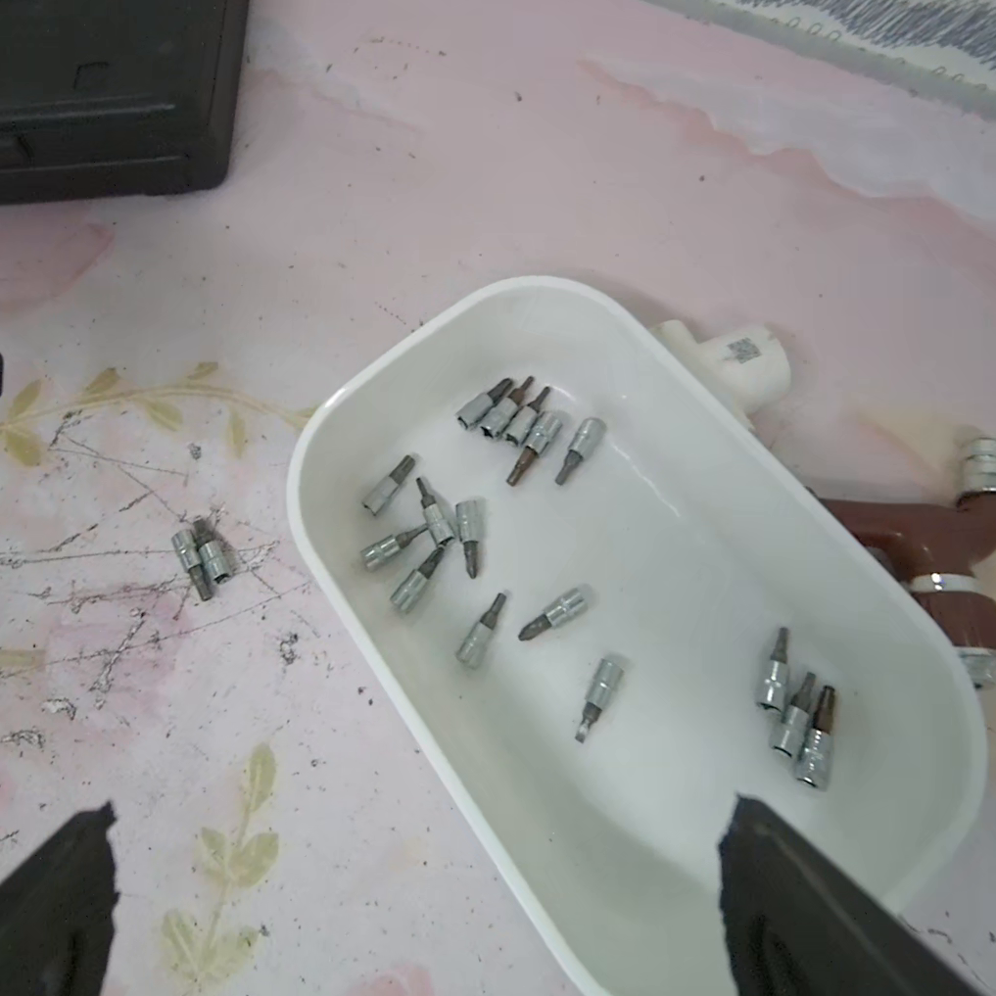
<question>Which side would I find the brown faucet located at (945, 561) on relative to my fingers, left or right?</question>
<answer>Right.</answer>
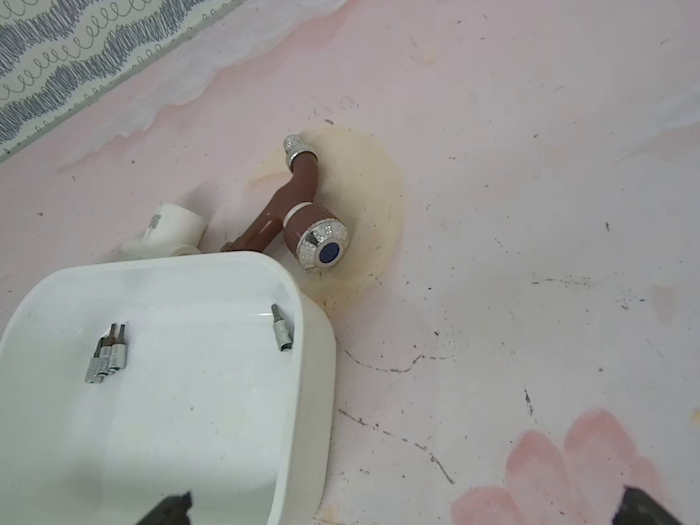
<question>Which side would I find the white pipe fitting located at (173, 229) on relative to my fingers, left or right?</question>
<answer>Left.</answer>
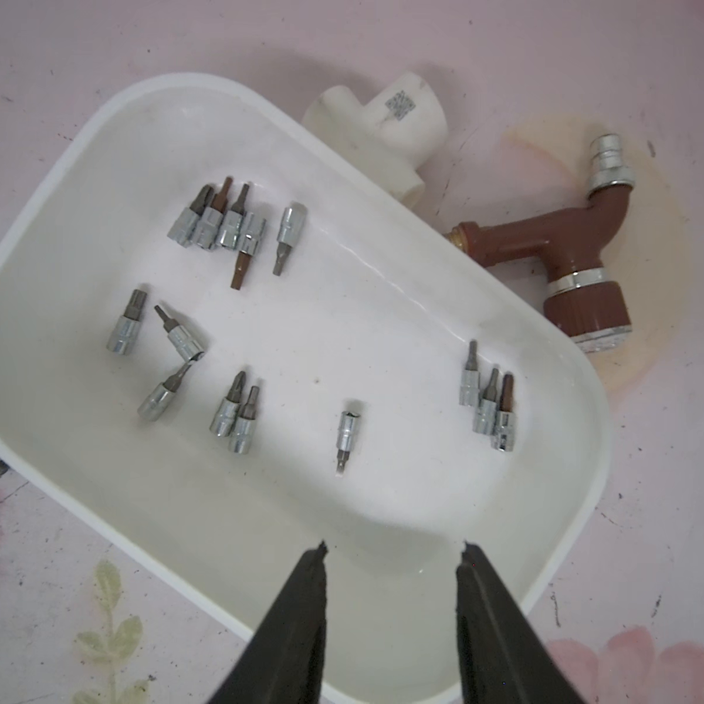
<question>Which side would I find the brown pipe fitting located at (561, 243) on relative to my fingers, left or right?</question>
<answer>Right.</answer>
